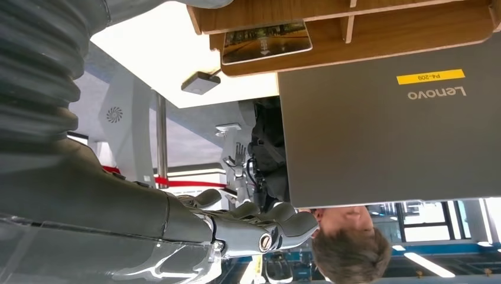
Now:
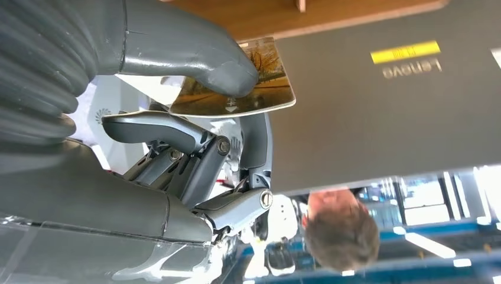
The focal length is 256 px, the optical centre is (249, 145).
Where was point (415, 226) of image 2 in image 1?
[413, 243]
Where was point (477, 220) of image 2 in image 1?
[477, 242]
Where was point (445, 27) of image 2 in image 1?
[470, 54]
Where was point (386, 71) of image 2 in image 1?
[411, 93]
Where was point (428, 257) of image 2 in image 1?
[426, 276]
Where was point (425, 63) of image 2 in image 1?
[449, 88]
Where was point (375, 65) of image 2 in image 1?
[400, 85]
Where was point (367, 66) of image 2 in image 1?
[391, 88]
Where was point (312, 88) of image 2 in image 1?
[337, 105]
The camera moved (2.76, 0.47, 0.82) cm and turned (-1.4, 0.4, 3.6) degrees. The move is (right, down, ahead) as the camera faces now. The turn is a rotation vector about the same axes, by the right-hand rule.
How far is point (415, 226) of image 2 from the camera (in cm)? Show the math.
Match in image 1: (413, 243)
Lens distortion: small
With the camera's turn undone = (413, 243) rotated by (1.4, -0.4, -3.6) degrees = (415, 225)
Parallax in y = 225 − 226 = -1 px, too small to triangulate
Depth by eye ≈ 446.7 cm
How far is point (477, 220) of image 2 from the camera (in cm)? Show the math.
Match in image 1: (477, 242)
Lens distortion: small
With the camera's turn undone = (477, 242) rotated by (1.4, -0.4, -3.6) degrees = (477, 220)
Parallax in x = 477 − 477 = 0 px, too small to triangulate
Depth by eye ≈ 433.6 cm
